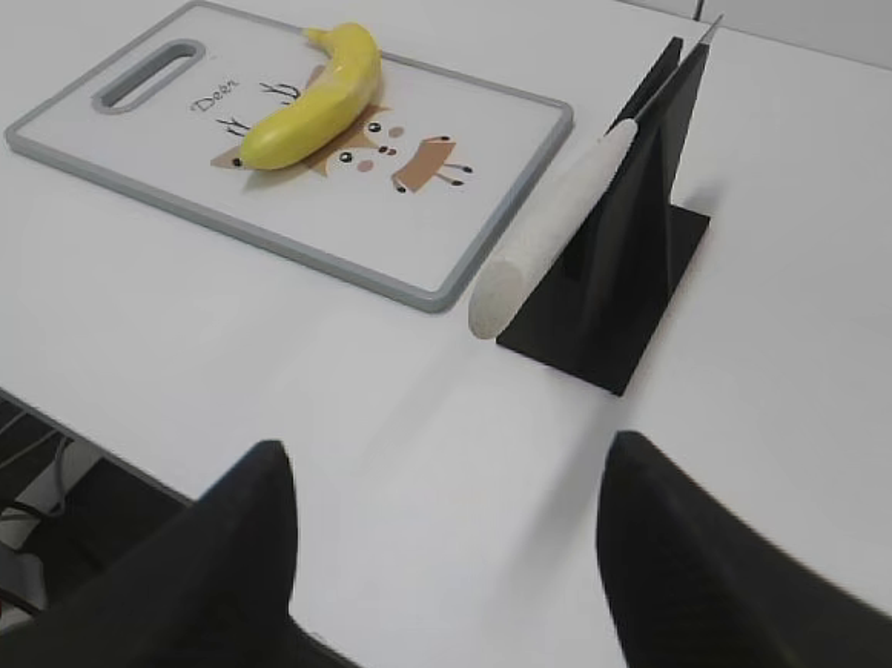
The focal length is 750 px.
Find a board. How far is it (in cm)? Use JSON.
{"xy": [399, 208], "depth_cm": 49.3}
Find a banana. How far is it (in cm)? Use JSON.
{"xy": [304, 126], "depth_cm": 50.0}
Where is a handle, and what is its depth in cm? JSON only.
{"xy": [539, 237], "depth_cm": 27.3}
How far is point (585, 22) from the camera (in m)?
0.631
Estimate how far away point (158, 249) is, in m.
0.482
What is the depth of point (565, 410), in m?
0.403
